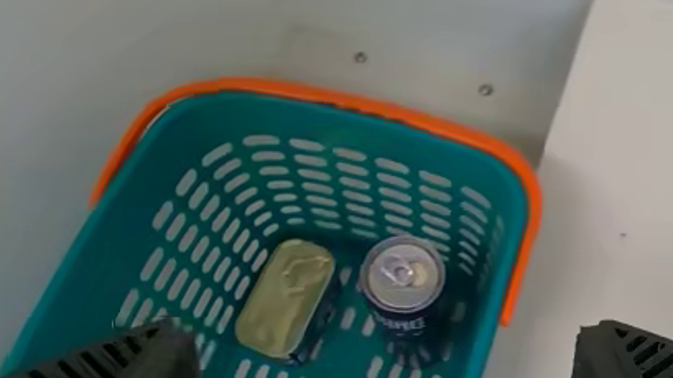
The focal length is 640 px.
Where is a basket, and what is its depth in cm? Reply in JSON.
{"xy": [229, 168], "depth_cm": 49.3}
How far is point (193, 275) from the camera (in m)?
0.494
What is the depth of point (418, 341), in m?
0.471
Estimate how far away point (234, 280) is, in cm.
54.5
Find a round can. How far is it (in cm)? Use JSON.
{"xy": [402, 273], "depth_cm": 42.2}
